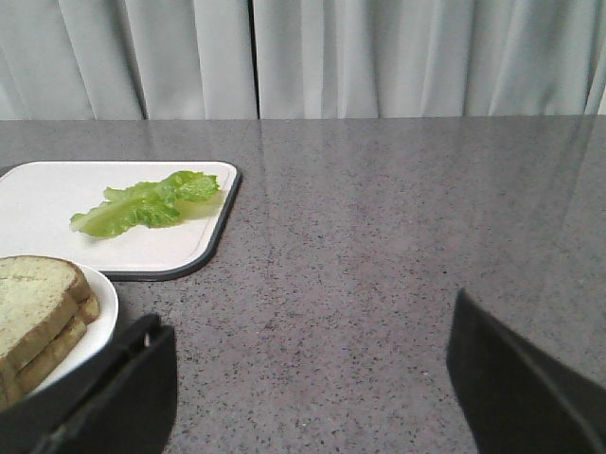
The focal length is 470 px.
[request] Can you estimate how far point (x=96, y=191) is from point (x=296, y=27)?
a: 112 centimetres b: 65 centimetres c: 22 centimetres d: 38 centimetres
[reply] d
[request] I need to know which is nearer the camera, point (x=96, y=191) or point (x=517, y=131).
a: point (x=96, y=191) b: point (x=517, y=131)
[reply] a
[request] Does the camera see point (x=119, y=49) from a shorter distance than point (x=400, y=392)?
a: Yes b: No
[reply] b
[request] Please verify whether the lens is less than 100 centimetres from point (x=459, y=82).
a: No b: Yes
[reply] b
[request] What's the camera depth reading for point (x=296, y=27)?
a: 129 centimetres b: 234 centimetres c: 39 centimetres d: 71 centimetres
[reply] d
